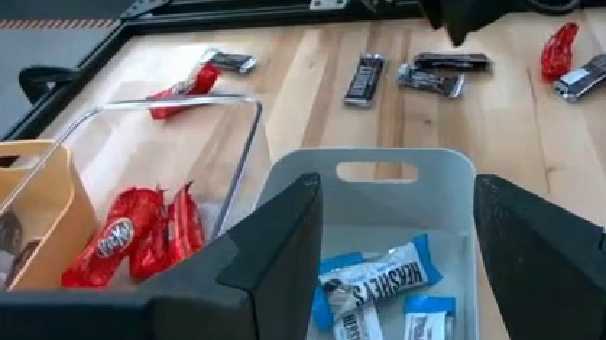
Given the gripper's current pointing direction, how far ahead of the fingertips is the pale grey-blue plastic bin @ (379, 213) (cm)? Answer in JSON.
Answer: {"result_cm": 21.1}
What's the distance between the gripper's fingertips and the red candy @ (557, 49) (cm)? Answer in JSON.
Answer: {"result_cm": 43.8}
